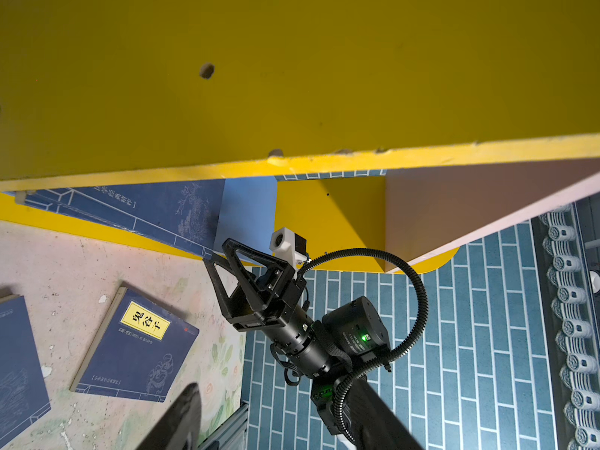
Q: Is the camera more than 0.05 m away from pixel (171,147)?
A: Yes.
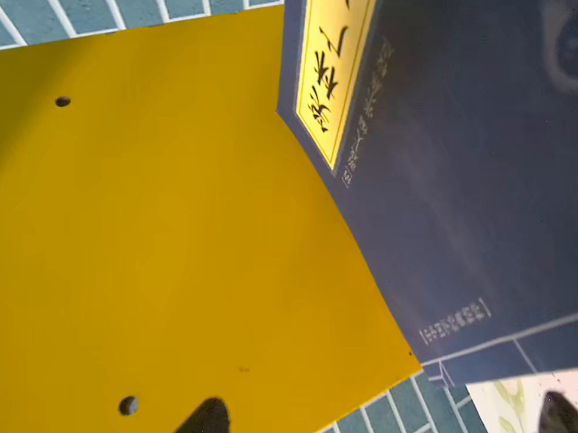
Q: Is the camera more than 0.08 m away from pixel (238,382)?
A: Yes.
